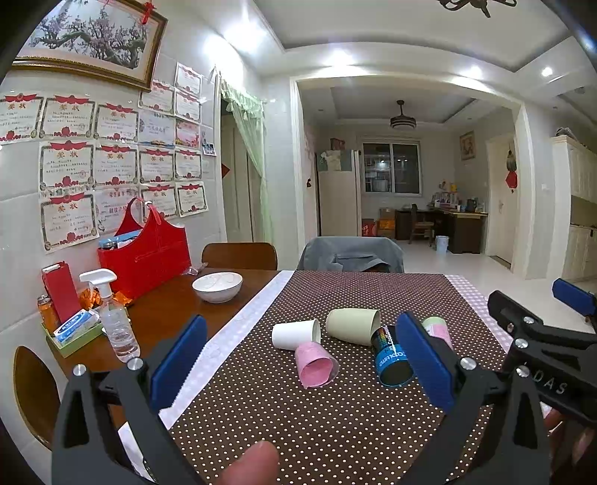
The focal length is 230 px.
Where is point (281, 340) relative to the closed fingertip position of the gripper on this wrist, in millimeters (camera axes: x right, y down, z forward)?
(-36, 146, 302)

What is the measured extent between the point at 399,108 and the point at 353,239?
382.1cm

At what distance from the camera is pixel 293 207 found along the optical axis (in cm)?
251.5

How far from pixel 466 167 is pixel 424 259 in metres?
2.403

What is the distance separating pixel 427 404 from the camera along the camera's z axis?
26.6 centimetres

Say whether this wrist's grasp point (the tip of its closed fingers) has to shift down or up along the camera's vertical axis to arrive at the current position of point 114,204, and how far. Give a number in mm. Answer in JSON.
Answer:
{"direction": "up", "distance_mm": 235}

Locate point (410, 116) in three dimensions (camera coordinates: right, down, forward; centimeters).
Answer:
(226.8, -274.4, 374.5)

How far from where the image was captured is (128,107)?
70.7 centimetres

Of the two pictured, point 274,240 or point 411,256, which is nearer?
point 274,240

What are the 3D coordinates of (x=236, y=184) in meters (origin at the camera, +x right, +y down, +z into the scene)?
(-0.702, -0.733, 2.416)

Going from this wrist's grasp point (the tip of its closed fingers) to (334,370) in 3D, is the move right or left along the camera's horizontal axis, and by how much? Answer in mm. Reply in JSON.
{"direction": "right", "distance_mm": 60}

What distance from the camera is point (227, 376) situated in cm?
36.9

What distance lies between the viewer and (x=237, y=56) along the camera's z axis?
1591 millimetres

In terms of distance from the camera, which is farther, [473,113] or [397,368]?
[473,113]

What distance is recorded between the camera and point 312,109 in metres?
3.526

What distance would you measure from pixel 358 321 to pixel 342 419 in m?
0.202

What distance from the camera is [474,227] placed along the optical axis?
3.150 m

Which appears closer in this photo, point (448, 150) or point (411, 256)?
point (411, 256)

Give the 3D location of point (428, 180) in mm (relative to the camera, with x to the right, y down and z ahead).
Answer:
(2876, -1555, 4414)

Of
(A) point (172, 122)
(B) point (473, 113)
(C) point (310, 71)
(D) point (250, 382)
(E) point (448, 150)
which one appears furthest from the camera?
(E) point (448, 150)

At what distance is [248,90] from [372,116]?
10.239 ft

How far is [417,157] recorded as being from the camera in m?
4.369

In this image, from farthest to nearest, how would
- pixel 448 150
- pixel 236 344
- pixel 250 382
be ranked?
pixel 448 150 > pixel 236 344 > pixel 250 382

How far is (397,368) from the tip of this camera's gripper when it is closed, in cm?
29.3

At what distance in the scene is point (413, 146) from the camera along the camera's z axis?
4333 mm

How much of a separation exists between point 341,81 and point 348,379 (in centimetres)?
291.6

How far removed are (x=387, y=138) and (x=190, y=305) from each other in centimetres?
517.3
